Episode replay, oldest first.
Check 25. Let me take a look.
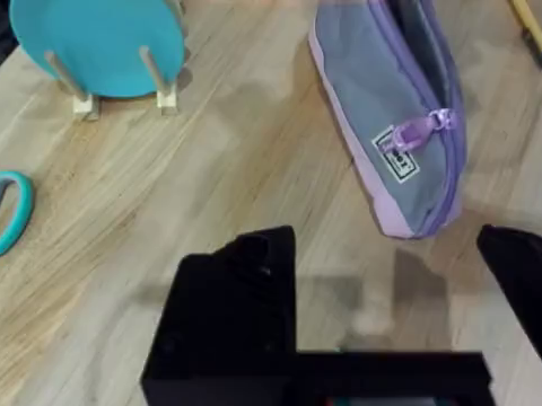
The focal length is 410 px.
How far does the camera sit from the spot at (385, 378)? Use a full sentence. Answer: Along the camera's viewing axis, the spot at (385, 378) is 8.7 cm out.
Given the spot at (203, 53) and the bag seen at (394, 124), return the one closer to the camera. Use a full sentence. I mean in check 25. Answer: Of the bag seen at (394, 124) and the spot at (203, 53), the one nearer the lens is the bag seen at (394, 124).
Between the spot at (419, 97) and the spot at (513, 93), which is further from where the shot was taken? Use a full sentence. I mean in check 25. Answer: Of the spot at (513, 93) and the spot at (419, 97), the one farther from the camera is the spot at (513, 93).
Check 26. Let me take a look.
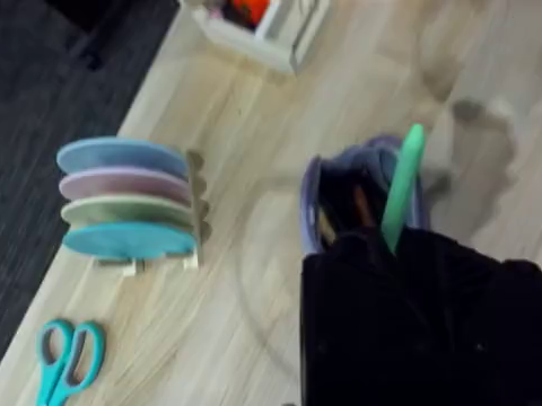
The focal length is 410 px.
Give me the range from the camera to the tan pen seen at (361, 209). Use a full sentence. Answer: The range from the camera to the tan pen seen at (361, 209) is 38.5 cm.
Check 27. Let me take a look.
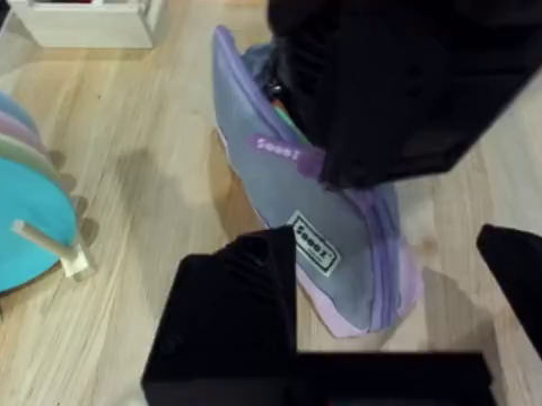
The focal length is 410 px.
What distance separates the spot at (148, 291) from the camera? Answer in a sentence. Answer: The distance from the camera to the spot at (148, 291) comes out to 29.2 cm.
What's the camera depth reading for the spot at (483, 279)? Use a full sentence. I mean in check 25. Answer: In camera coordinates, the spot at (483, 279) has a depth of 32.4 cm.
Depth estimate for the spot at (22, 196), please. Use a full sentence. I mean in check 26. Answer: The spot at (22, 196) appears at a camera distance of 156.4 cm.
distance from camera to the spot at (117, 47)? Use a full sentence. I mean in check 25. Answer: The distance from the camera to the spot at (117, 47) is 31.7 cm.
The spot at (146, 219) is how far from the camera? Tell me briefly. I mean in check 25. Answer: The spot at (146, 219) is at a depth of 33.8 cm.
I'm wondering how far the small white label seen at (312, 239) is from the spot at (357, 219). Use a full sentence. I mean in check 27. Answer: Going straight from the spot at (357, 219) to the small white label seen at (312, 239) covers 4.0 cm.
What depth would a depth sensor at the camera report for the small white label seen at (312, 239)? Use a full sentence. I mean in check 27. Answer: Judging by eye, the small white label seen at (312, 239) is 24.1 cm from the camera.
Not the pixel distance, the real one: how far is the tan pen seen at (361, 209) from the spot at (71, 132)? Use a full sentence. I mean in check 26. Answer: As the crow flies, the tan pen seen at (361, 209) to the spot at (71, 132) is 142.6 cm.
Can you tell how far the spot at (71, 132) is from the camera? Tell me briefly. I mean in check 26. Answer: The depth of the spot at (71, 132) is 153.3 cm.
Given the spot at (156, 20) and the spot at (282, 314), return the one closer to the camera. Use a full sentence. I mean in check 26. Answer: Of the spot at (156, 20) and the spot at (282, 314), the shallower in depth is the spot at (282, 314).
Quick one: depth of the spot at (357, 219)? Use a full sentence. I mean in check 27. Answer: From the lens, the spot at (357, 219) is about 20.9 cm away.
